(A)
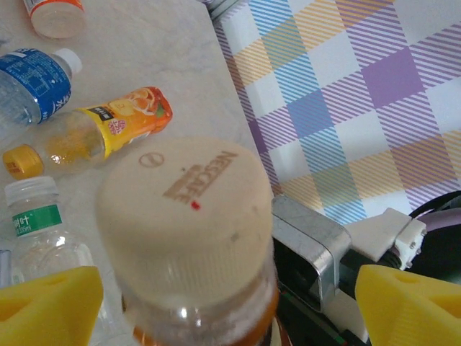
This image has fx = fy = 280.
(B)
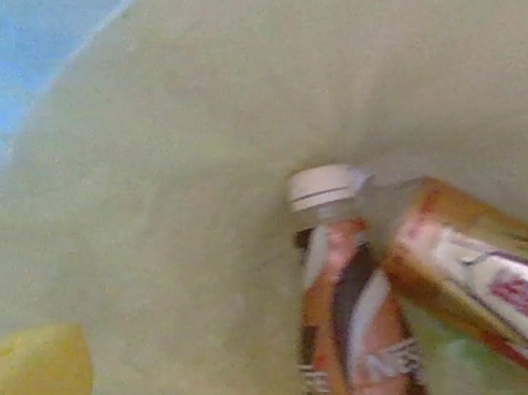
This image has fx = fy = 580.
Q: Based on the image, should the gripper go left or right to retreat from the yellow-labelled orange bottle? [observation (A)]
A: right
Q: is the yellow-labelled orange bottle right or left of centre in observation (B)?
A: right
